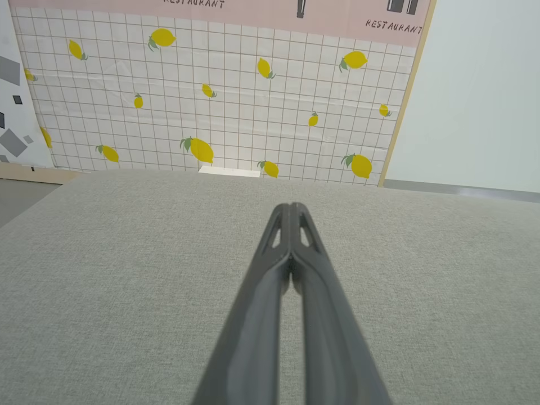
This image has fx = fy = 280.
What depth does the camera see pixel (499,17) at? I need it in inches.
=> 32.4 in
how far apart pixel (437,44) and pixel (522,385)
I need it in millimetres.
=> 1023 mm
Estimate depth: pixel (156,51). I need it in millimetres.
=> 820 mm
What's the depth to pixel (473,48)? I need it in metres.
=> 0.876 m
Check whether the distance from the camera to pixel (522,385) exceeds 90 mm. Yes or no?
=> yes
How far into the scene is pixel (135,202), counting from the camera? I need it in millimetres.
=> 398 mm
